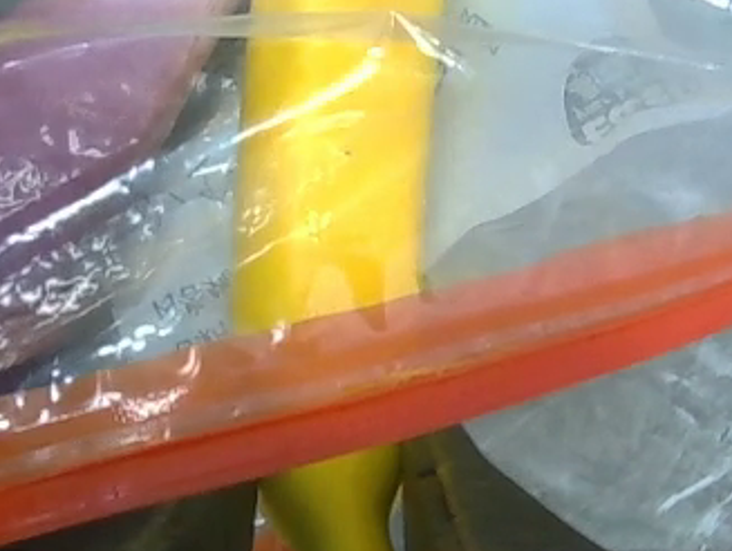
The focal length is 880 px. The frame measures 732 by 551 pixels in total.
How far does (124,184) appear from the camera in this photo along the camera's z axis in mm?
169

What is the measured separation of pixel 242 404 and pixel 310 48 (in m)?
0.080

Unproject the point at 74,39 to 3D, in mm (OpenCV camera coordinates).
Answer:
(-55, -45, 167)

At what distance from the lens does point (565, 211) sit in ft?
0.633

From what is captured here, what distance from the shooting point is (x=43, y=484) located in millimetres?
102

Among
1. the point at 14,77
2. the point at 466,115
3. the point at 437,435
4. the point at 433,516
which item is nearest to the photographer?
the point at 433,516

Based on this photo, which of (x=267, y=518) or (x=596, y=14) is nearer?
(x=267, y=518)

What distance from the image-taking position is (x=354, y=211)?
0.162 metres

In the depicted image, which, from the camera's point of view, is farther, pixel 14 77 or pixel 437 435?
pixel 14 77

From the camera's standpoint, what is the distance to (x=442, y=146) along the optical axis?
0.183m

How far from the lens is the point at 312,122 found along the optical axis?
16.6 centimetres

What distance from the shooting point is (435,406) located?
12.3 centimetres

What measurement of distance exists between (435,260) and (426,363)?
6.3 cm

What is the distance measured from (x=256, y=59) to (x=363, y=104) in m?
0.022

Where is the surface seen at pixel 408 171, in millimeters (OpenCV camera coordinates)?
(8, -20, 171)

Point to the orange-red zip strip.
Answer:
[567,294]

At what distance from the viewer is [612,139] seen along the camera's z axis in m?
0.196

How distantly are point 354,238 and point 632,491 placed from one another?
9.0 centimetres
